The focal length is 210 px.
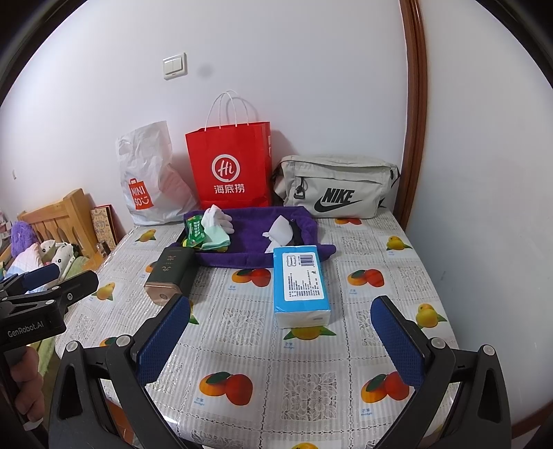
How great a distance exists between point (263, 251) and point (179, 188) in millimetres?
342

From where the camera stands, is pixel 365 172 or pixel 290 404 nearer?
pixel 290 404

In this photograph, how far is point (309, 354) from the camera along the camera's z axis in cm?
30.0

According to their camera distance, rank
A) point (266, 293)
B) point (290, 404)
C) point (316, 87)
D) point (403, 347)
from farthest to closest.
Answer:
point (316, 87) > point (266, 293) > point (290, 404) > point (403, 347)

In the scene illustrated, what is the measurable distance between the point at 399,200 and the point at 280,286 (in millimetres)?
636

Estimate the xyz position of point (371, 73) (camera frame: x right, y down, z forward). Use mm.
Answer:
(293, -526, 496)

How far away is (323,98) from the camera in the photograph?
0.564 metres

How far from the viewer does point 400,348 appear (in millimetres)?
72

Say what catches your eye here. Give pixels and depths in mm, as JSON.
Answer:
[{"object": "blue tissue pack", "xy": [300, 285], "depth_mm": 351}, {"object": "green packet", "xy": [194, 230], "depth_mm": 508}, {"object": "white crumpled cloth", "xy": [281, 231], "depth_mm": 494}, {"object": "purple towel", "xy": [256, 242], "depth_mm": 538}, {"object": "white-and-mint glove", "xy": [218, 228], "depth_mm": 502}, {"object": "dark green box", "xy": [169, 273], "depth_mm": 370}]

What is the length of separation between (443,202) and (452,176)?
0.290ft

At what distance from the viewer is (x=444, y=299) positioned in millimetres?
485

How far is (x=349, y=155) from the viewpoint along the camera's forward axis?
0.652 m

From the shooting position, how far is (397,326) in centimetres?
7.7

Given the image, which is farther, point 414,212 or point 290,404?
point 414,212

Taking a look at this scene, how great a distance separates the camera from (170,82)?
513mm

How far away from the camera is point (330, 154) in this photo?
665 mm

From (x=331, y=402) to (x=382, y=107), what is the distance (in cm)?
79.1

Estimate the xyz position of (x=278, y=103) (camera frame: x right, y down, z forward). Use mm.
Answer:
(-10, -413, 577)
